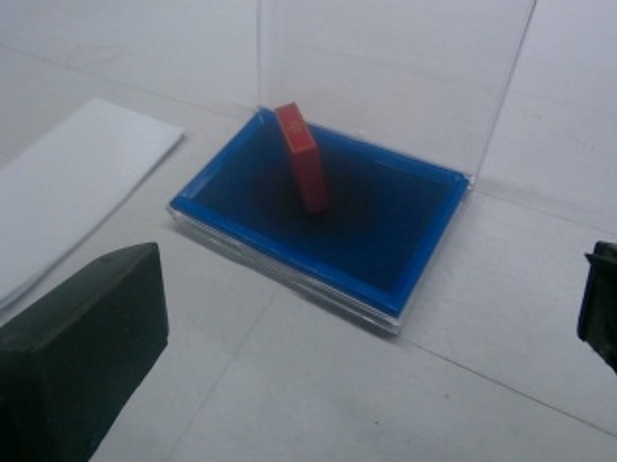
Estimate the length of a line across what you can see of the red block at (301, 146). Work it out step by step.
Physical span ≈ 5.1 cm
Edges: (289, 104), (319, 210)
Apparent span = sqrt((319 - 289)^2 + (210 - 104)^2) = 110 px
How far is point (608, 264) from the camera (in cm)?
8.1
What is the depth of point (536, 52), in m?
0.285
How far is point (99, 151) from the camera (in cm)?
27.5
